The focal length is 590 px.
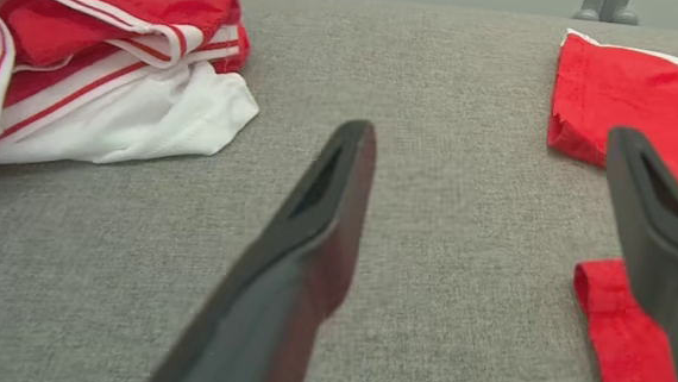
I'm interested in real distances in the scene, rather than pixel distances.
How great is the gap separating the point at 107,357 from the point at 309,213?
14.7 cm

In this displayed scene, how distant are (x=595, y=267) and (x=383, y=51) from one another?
0.627 feet

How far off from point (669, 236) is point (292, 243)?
5.3 centimetres

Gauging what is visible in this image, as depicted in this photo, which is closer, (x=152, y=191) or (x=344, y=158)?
(x=344, y=158)

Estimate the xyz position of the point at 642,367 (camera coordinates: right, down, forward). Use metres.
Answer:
(0.107, 0.064, 0.196)

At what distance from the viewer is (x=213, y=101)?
0.905 ft

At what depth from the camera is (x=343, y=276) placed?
92 mm

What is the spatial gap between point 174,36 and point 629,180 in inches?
8.45

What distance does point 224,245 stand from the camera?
24.1cm

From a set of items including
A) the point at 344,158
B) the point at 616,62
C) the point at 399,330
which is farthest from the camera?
the point at 616,62

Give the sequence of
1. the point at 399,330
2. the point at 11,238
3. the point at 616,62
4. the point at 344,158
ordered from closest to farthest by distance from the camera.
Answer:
the point at 344,158, the point at 399,330, the point at 11,238, the point at 616,62

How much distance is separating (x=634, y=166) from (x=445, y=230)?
15.5 cm

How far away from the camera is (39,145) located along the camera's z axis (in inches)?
10.30

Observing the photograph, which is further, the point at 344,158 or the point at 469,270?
the point at 469,270

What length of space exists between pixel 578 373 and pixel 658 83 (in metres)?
0.196

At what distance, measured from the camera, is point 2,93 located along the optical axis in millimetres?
240

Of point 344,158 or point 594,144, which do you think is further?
point 594,144

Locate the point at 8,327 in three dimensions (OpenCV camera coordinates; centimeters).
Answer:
(-10.5, 4.3, 22.0)

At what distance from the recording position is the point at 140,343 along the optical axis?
21.5 cm

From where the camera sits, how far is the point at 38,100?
0.262 metres

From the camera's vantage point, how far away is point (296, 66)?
1.082 feet

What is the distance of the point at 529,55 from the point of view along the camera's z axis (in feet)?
1.147

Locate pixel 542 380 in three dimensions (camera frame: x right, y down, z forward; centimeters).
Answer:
(7.0, 6.6, 20.0)
